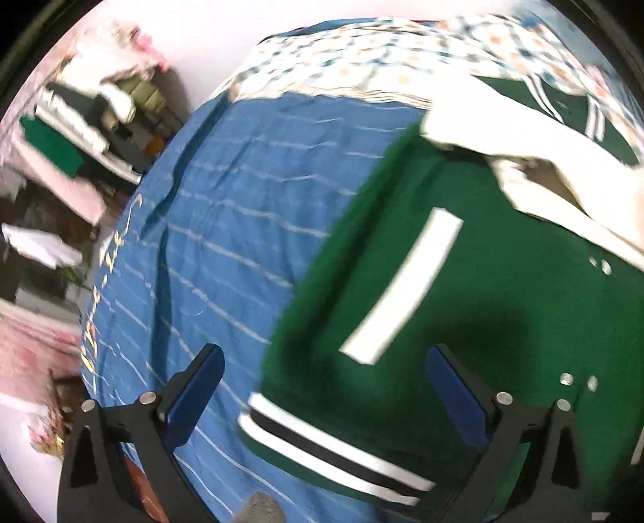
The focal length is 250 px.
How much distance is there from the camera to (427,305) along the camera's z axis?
19.5 cm

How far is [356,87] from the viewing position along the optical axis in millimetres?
355

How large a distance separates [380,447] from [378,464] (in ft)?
0.06

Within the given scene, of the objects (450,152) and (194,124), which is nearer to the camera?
(450,152)

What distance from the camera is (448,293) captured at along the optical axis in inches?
7.59

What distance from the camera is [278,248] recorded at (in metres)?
0.27

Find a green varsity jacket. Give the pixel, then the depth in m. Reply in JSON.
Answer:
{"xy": [502, 305], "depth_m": 0.172}

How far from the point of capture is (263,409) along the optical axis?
18.9 centimetres

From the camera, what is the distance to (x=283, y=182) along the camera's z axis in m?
0.31

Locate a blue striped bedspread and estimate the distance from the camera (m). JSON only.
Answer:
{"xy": [226, 241], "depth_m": 0.300}

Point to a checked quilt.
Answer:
(382, 52)

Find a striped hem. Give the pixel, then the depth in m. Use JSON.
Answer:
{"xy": [322, 450], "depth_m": 0.167}

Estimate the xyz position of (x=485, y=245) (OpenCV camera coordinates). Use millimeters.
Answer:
(152, -26, 194)

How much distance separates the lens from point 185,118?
134.9cm

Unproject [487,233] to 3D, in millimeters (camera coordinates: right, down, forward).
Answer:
(158, -39, 197)

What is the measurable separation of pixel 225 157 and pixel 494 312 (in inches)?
17.88

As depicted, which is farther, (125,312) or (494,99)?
(125,312)

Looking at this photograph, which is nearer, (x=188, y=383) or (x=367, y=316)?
(x=188, y=383)

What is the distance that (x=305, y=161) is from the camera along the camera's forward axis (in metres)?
0.31

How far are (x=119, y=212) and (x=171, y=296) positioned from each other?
4.499 ft

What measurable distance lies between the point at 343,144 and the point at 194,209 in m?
0.25
